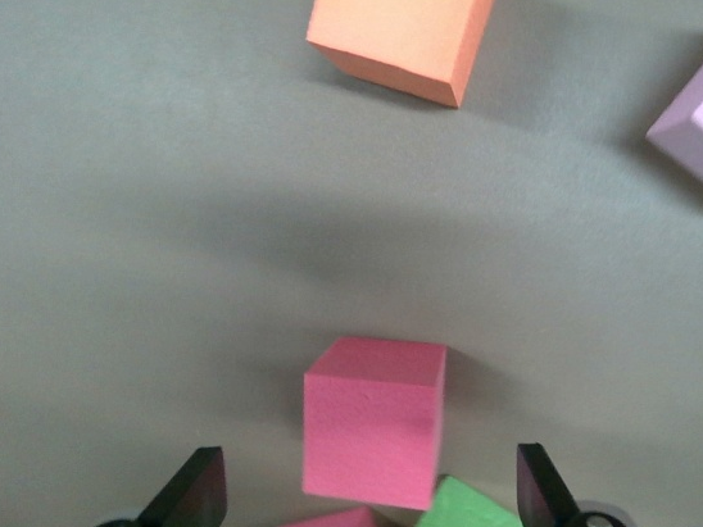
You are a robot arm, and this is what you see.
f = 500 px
**Question:** Sideways adjustment for the orange block? A rough figure will do.
**Answer:** 1 cm to the right

**Question:** Are my fingertips within 9.4 cm of the pink foam cube at x=373, y=391? Write 1 for yes and 0 for no.
**Answer:** 1

**Question:** Report the distance the orange block lies ahead of the fingertips along the gripper's heading. A rough figure will do.
**Answer:** approximately 4 cm

